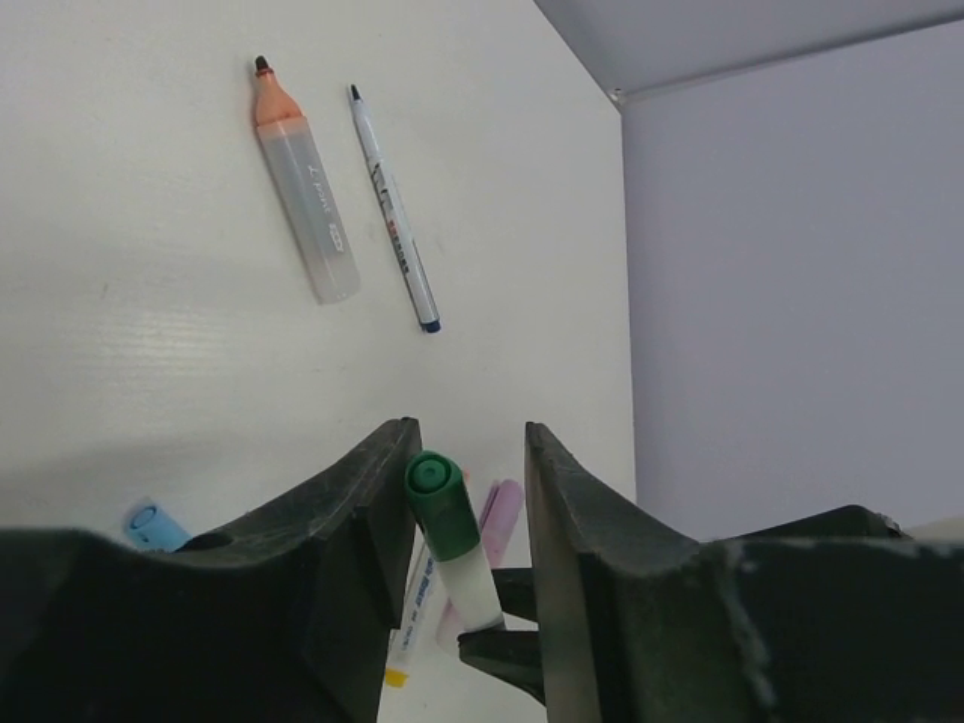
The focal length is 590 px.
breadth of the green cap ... 0.5 inches
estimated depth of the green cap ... 4.8 inches
